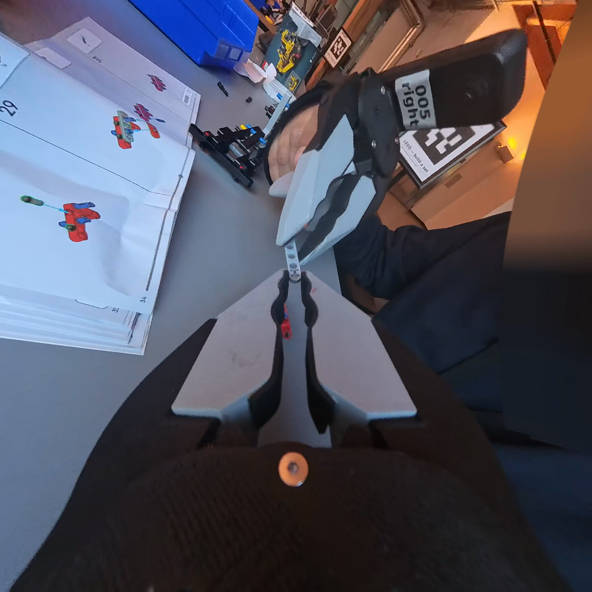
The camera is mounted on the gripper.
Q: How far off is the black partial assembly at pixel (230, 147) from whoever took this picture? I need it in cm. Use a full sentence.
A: From where the picture was taken, the black partial assembly at pixel (230, 147) is about 30.9 centimeters away.
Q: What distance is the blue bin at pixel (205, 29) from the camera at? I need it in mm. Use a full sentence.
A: The estimated depth of the blue bin at pixel (205, 29) from the camera is 385 millimeters.
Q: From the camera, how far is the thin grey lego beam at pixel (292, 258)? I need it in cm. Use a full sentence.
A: In this image, the depth of the thin grey lego beam at pixel (292, 258) is roughly 15.8 centimeters.
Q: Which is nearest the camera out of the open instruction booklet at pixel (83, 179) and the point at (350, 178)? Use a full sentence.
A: From the camera's viewpoint, the closer of the open instruction booklet at pixel (83, 179) and the point at (350, 178) is the open instruction booklet at pixel (83, 179).
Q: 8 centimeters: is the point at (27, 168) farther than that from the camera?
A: yes
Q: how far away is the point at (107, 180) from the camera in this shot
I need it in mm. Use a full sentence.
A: The point at (107, 180) has a depth from the camera of 163 millimeters.
